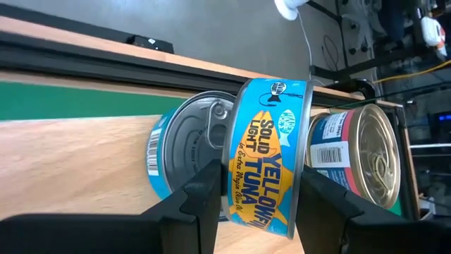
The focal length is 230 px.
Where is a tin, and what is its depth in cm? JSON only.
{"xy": [265, 143], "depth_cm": 9.0}
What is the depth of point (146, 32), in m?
1.090
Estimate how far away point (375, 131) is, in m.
0.176
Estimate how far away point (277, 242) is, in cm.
20.9
